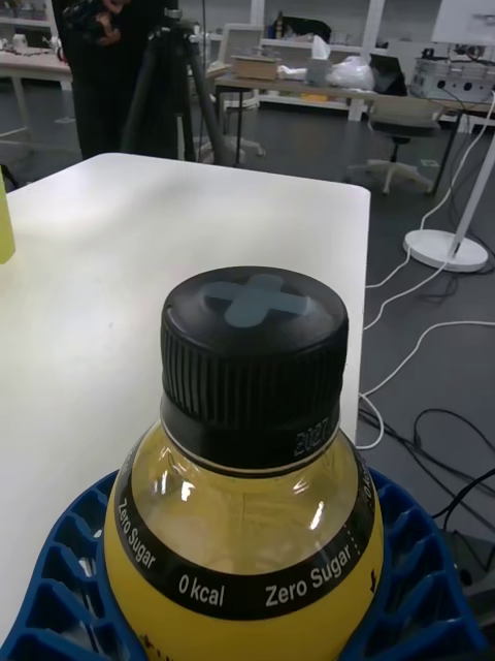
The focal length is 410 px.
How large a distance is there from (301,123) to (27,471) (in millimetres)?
5709

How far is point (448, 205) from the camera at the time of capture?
3.01 m

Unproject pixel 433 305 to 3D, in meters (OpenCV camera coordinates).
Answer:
(0.878, -0.129, 1.887)

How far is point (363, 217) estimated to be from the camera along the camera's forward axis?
27.22 inches

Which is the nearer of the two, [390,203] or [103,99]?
[103,99]

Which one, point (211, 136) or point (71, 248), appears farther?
point (211, 136)

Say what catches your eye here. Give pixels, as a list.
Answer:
- black screw cap (253,351)

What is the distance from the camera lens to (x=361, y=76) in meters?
2.32

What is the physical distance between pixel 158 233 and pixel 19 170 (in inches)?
121.92

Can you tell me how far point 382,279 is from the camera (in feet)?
6.79

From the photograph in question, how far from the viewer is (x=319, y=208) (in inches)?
28.16

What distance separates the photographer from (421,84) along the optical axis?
2.20m

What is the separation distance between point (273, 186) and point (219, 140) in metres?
0.76

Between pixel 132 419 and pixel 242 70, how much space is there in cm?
266.9

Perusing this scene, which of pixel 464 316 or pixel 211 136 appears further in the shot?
pixel 464 316

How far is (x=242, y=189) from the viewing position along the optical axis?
0.77 m

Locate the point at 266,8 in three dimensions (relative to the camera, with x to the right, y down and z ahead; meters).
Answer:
(0.248, -3.875, 4.798)

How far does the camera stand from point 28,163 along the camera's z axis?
10.452 ft
